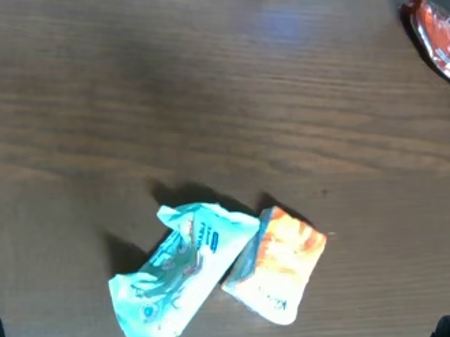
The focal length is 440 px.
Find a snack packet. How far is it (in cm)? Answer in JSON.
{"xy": [267, 280], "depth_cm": 31.7}
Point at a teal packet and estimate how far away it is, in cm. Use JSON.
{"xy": [158, 294], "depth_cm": 29.5}
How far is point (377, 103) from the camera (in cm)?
41.8
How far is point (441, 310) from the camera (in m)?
0.375
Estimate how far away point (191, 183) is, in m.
0.358
